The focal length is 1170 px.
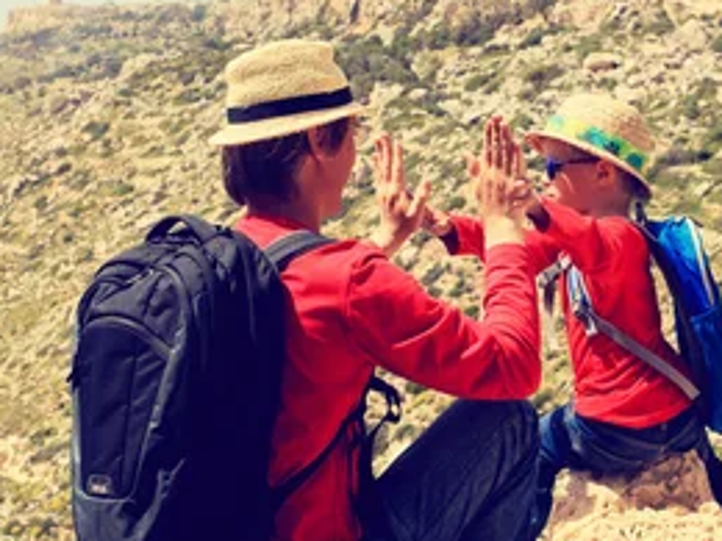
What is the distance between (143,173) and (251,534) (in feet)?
121

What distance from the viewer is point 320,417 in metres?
3.26

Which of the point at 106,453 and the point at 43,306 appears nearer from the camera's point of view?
the point at 106,453

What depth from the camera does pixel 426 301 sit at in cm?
308

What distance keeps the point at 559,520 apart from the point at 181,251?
274 cm

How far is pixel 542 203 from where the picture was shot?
4.04 meters

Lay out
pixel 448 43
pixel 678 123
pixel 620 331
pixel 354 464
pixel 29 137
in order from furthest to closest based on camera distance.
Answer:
pixel 29 137
pixel 448 43
pixel 678 123
pixel 620 331
pixel 354 464

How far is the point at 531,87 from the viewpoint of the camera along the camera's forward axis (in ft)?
110

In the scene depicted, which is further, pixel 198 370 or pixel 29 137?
pixel 29 137

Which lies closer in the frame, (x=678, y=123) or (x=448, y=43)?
(x=678, y=123)

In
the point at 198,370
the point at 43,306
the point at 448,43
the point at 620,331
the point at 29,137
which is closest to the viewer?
the point at 198,370

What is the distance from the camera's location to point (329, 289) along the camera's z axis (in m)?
3.07

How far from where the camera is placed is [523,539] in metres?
3.93

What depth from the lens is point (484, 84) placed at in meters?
35.5

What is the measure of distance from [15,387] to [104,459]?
28.9 m

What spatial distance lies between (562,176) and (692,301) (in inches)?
27.2

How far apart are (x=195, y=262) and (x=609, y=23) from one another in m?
36.6

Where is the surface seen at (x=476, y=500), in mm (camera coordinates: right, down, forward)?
(365, 730, 3731)

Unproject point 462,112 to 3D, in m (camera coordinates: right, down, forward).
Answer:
(2.90, -4.54, 33.52)

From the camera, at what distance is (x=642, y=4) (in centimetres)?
3856

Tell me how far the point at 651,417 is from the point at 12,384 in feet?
92.3

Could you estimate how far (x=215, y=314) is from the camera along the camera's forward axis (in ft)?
9.48

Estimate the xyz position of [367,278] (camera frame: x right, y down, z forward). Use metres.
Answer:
(0.02, 0.02, 3.07)
